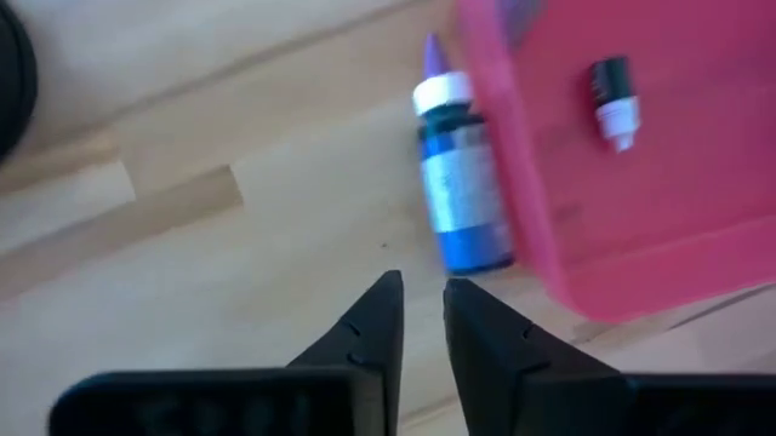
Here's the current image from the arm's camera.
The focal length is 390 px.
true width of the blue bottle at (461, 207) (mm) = 36
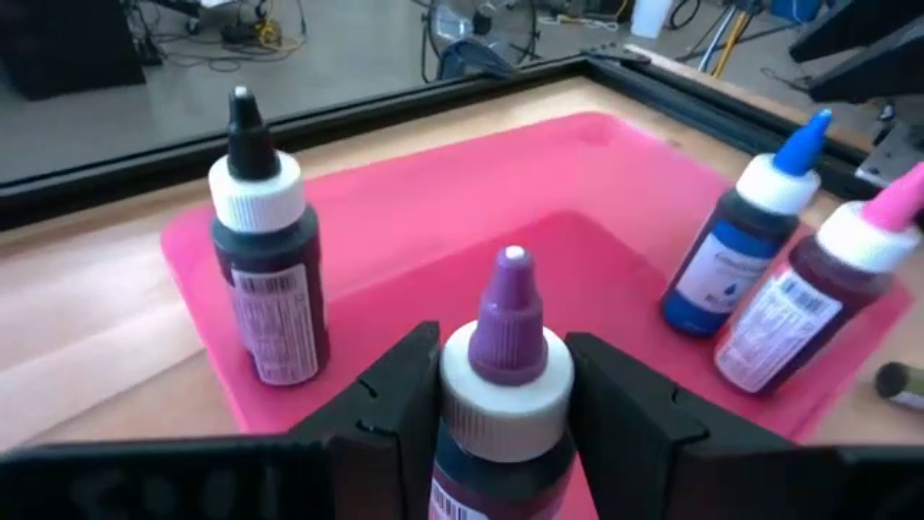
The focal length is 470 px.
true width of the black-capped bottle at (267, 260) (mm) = 33
